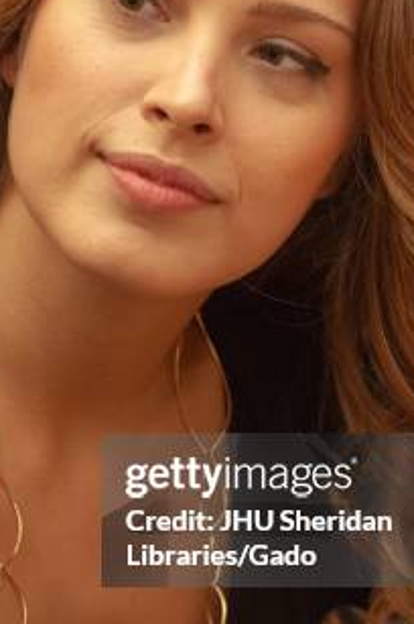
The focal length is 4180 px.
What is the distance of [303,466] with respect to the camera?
3.23 m

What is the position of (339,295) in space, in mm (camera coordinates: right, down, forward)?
(101, -12, 3172)

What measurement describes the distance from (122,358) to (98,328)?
0.07 m

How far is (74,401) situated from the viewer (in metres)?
3.02

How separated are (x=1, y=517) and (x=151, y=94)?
1.22 feet

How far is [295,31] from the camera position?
9.10 ft

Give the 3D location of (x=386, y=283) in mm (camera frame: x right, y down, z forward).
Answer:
(134, -21, 3115)

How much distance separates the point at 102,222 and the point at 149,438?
44cm

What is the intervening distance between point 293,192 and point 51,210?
201mm

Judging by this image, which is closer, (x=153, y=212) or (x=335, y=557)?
(x=153, y=212)

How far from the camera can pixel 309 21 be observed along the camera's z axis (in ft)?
9.13

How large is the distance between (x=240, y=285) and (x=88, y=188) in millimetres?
554

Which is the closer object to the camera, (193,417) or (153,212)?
(153,212)

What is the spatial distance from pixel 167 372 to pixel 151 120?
56cm

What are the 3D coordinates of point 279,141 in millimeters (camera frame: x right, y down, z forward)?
(49, -115, 2820)

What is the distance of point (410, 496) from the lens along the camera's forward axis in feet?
10.5

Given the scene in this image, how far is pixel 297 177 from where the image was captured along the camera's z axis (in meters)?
2.87

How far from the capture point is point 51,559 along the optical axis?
294 cm

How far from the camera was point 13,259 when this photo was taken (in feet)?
9.69

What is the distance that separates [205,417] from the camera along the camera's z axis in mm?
3221
